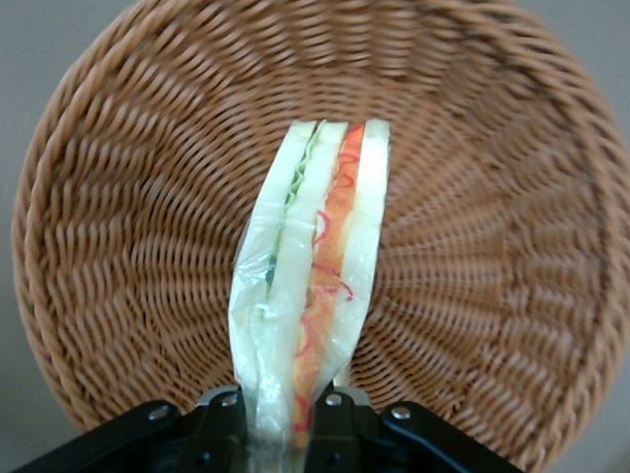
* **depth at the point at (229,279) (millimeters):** 231
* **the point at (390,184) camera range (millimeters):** 217
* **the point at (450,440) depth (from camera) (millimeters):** 97
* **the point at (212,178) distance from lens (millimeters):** 221
